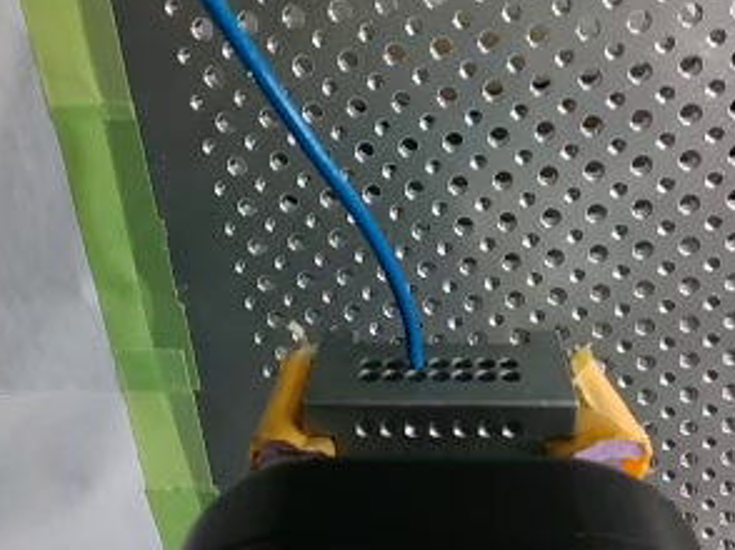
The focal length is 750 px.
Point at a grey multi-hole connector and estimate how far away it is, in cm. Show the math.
Location: (488, 403)
Endpoints: (306, 395), (573, 395)
Apparent size = 573 − 306 = 267 px
True size ≈ 4.0 cm
Distance from the camera = focal length × true size / apparent size = 750 × 4.0 / 267 = 11.2 cm
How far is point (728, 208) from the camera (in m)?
0.334
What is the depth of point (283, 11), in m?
0.315
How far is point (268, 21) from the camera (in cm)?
31.7
